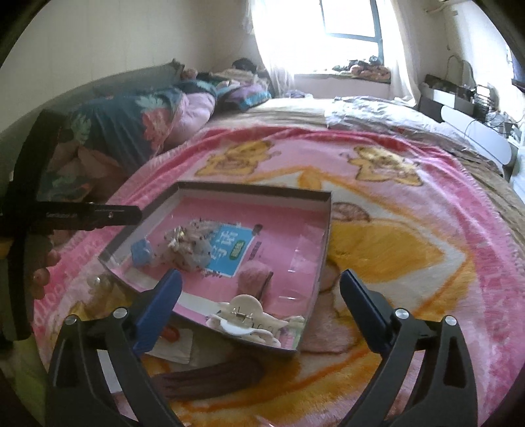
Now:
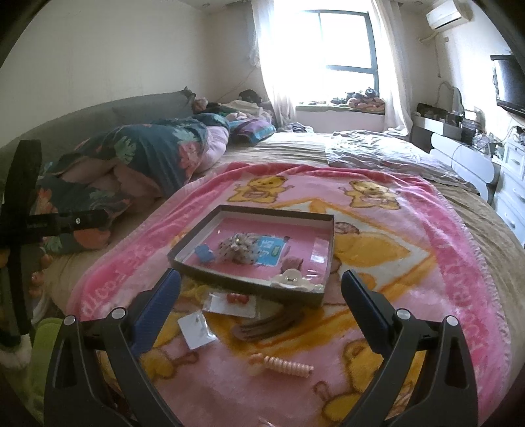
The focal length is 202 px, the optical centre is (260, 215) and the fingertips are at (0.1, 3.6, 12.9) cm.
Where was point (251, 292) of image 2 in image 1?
[186, 326]
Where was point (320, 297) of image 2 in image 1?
[291, 353]
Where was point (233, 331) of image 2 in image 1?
[154, 383]
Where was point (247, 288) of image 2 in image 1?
[178, 319]
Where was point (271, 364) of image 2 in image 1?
out of view
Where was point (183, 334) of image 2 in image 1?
[102, 370]
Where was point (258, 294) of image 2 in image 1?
[195, 329]
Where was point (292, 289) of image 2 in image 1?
[240, 336]
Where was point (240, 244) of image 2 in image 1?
[182, 240]
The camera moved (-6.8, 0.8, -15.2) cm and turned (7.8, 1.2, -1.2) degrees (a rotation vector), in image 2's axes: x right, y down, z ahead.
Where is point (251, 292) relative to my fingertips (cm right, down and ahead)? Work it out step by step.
Match in image 1: (186, 326)
Lens distortion: too large to triangulate
Depth by eye ~ 30.9 cm
Right of the camera ~ -1.4 cm
Down from the camera ~ 12.4 cm
Offset = (right, down, depth) - fingertips = (-1.4, 12.4, 30.9) - (0.1, 3.6, 12.9) = (-1.5, 8.8, 18.0) cm
Between the fingers? no
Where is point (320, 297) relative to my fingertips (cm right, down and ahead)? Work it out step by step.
Match in image 1: (291, 353)
Lens distortion: too large to triangulate
Depth by eye ~ 26.8 cm
Right of the camera ~ 8.7 cm
Down from the camera ~ 11.8 cm
Offset = (right, down, depth) - fingertips = (8.7, 11.8, 26.8) - (0.1, 3.6, 12.9) = (8.6, 8.2, 13.9) cm
Between the fingers? no
